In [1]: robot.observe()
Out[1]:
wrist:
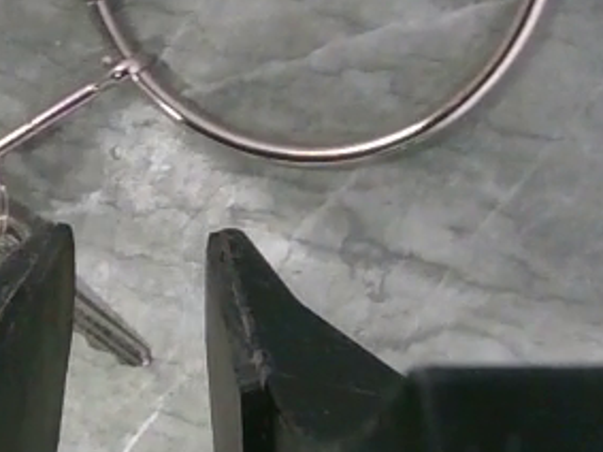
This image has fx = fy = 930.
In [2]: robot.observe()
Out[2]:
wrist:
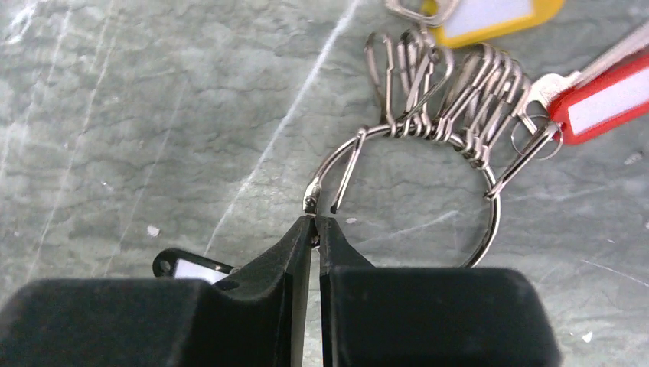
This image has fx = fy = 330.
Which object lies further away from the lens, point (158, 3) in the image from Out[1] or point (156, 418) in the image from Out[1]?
point (156, 418) in the image from Out[1]
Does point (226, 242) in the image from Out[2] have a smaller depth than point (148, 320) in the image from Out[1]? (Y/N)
Y
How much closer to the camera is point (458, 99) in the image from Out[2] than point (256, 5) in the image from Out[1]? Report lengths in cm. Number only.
3.7
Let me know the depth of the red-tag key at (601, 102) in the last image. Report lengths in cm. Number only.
12.3
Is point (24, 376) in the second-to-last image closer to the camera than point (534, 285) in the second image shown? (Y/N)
Y
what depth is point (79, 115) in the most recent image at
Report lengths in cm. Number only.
14.4
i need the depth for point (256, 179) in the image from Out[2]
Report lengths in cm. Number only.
14.8
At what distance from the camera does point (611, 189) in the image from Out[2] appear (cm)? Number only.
13.7
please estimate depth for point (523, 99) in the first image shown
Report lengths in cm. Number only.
15.9
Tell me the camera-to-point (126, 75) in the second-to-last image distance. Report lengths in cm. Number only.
16.8
